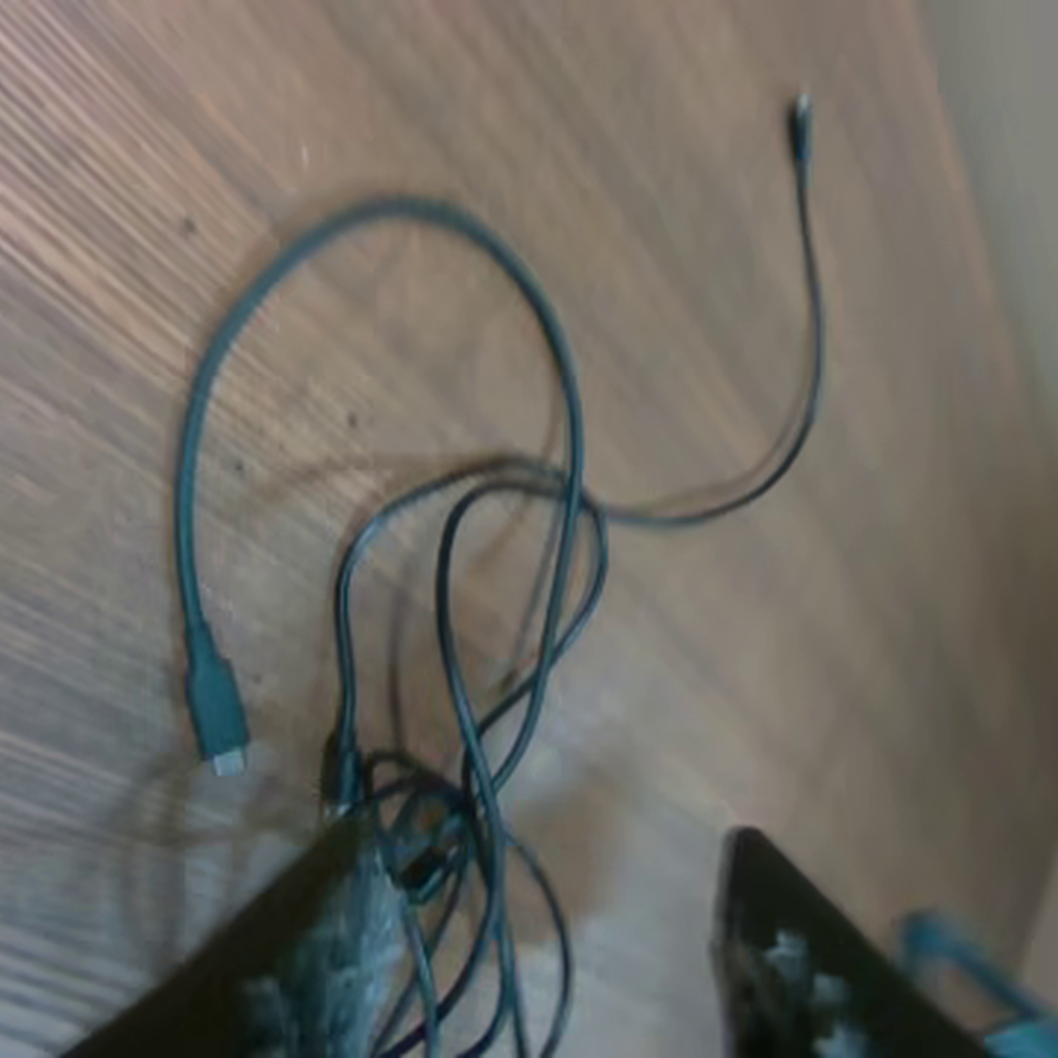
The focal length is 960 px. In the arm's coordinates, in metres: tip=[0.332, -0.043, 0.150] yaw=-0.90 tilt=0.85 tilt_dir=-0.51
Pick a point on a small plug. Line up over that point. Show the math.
Small plug: pixel (213, 692)
Going straight down, the gripper lands at: (10, 594)
Gap right in the image: about 0.044 m
Gap up in the image: about -0.033 m
Image right, in the arm's axes = (cos(yaw), sin(yaw)) = (cos(-0.90), sin(-0.90)) = (0.622, -0.783)
Image up, in the arm's axes = (-sin(yaw), cos(yaw)) = (0.783, 0.622)
Move = gap right * image right + gap up * image up = 0.044 * (0.622, -0.783) + (-0.033) * (0.783, 0.622) = (0.002, -0.055) m
New position = tip + move = (0.332, -0.043) + (0.002, -0.055) = (0.334, -0.098) m
Length of the move = sqrt(0.002^2 + (-0.055)^2) = 0.055 m
Lined up already (within 0.02 m)? 0.055 >= 0.02, so no
